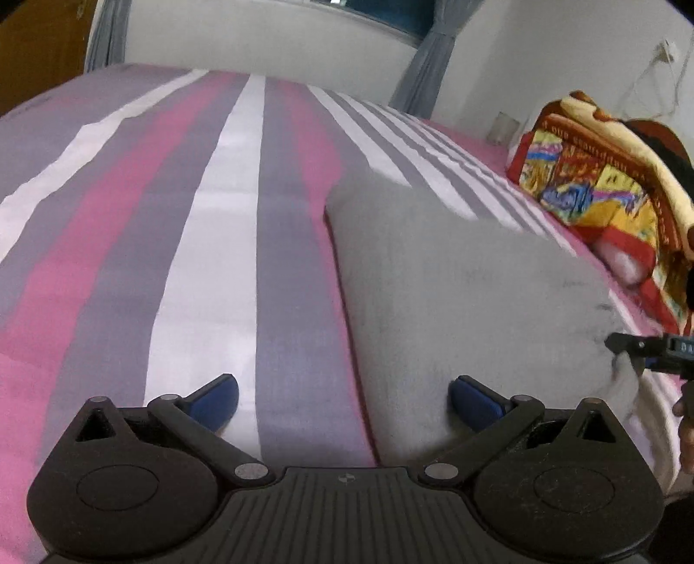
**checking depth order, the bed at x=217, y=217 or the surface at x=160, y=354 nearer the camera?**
the surface at x=160, y=354

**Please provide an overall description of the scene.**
The view shows a bed covered with a striped cloth in purple, pink and white, with a grey cloth lying over part of it. Colourful patterned fabric is heaped on the right, and a curtained window is visible in the background. A dark two-fingered gripper occupies the bottom of the view, and part of another dark device appears at the right edge.

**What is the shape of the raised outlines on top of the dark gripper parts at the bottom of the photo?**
Round, like circles.

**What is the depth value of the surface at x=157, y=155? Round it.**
11 inches

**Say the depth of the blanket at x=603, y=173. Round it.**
23 inches

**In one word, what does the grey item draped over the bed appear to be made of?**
Fabric

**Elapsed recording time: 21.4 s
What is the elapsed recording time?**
21.4 seconds

